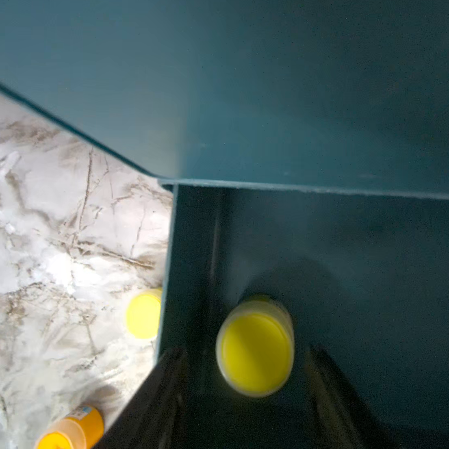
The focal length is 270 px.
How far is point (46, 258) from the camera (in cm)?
25.6
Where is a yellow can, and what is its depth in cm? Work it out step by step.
Position in the image: (256, 344)
Edges: (215, 346), (294, 346)
Span in the image = 294 - 215 = 79 px
Real span ≈ 3.4 cm
Distance from the camera = focal length * real span / span in the image = 270 * 3.4 / 79 = 11.6 cm
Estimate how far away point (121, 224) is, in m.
0.25
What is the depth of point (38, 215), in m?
0.26
